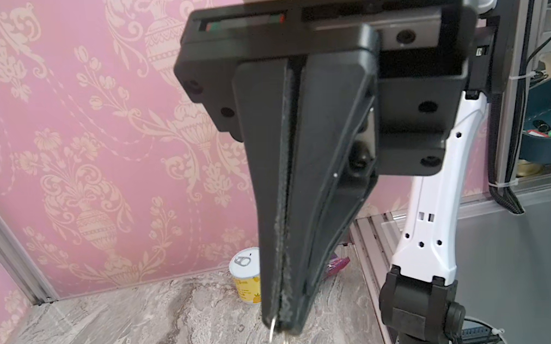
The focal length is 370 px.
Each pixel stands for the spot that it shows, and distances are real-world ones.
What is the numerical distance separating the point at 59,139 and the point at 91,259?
270mm

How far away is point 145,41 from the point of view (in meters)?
0.618

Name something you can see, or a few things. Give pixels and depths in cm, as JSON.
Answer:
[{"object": "yellow can", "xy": [246, 282], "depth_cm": 62.2}]

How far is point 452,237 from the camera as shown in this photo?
403 millimetres

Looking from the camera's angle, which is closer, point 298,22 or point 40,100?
point 298,22

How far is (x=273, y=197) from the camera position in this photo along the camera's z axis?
0.372 ft

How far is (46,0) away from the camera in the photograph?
589mm

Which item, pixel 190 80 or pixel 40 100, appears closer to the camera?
pixel 190 80

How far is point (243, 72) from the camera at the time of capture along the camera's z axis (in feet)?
0.413

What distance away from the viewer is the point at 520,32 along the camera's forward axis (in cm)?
59.4

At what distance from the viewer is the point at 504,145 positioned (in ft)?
2.262

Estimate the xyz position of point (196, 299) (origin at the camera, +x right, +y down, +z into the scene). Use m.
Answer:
(-0.152, 0.230, 0.680)

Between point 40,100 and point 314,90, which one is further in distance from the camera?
point 40,100

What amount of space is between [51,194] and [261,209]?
0.764 metres

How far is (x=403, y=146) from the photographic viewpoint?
15.2cm

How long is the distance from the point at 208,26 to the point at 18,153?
2.366ft

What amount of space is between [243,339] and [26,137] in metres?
0.526

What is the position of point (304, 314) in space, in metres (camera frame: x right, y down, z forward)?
(0.009, 0.043, 0.113)
